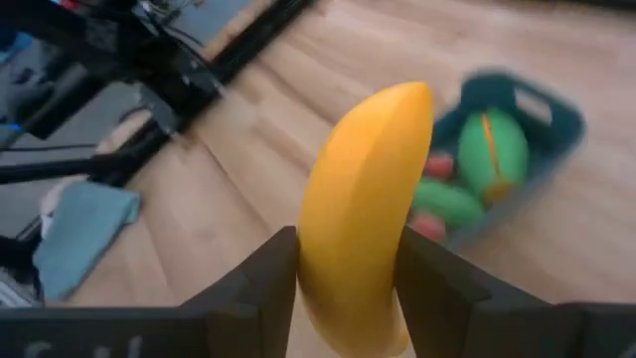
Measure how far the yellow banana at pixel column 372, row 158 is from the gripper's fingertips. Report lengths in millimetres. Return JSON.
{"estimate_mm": 37}

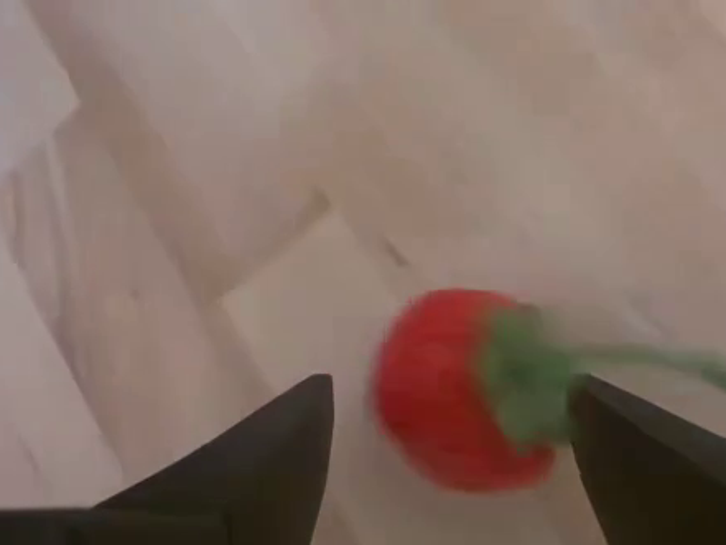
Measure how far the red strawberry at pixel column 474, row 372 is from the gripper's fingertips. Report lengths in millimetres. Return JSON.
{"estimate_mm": 5}

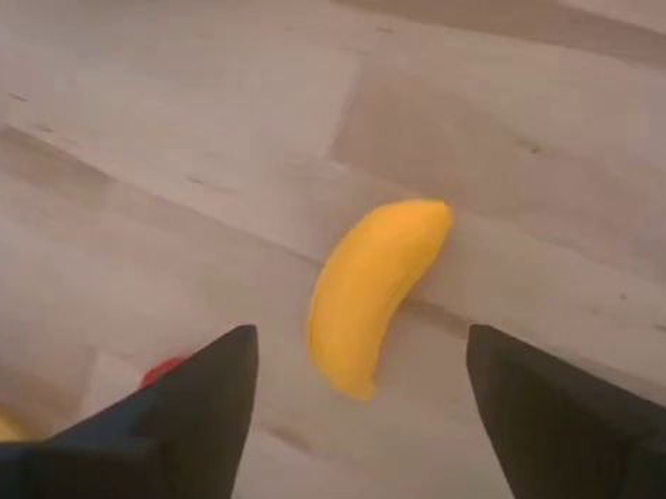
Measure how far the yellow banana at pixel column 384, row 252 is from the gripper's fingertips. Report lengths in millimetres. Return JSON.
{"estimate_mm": 81}

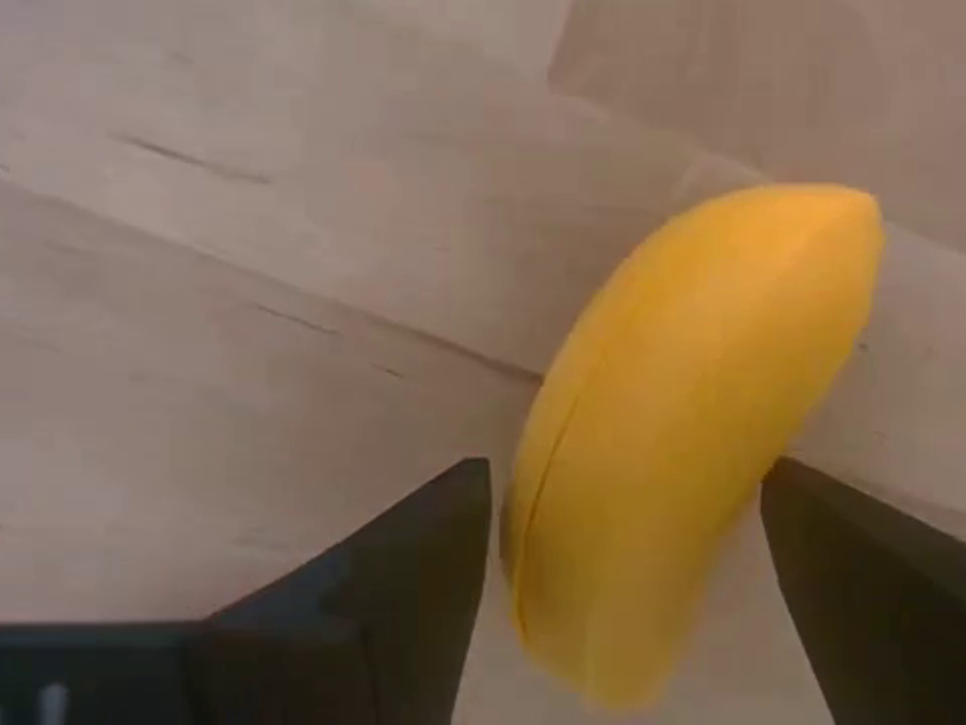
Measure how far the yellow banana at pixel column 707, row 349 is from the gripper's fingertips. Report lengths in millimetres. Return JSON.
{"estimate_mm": 28}

